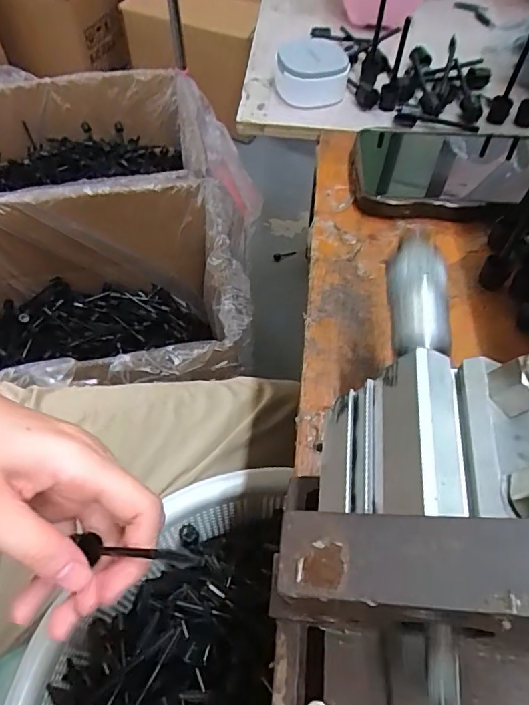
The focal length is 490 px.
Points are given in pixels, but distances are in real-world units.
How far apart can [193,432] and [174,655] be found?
15.7cm

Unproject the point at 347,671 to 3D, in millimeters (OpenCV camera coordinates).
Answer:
(27, 105, 162)

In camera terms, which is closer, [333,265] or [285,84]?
[333,265]

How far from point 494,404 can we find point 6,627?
384 mm

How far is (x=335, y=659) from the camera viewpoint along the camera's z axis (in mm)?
165

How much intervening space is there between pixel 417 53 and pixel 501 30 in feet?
0.29

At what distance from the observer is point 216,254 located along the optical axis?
25.93 inches

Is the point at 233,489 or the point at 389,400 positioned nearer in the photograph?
the point at 389,400

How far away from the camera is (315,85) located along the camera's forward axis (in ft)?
1.25

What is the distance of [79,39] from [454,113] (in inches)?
58.02

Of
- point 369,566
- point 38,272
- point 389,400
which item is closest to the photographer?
point 369,566

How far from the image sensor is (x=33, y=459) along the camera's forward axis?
8.09 inches

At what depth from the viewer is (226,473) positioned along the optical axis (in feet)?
1.35

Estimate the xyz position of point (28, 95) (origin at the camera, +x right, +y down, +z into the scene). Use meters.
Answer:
(-0.430, -0.469, 0.902)

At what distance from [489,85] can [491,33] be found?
0.266 ft

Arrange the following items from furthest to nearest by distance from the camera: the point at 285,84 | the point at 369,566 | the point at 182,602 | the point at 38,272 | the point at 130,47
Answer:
the point at 130,47 > the point at 38,272 > the point at 285,84 > the point at 182,602 > the point at 369,566

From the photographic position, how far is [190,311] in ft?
3.01

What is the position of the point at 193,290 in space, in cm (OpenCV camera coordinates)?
(-12.4, -10.9, 86.4)

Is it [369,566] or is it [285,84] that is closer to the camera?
[369,566]

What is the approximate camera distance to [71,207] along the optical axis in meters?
0.72

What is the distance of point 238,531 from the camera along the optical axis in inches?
17.30
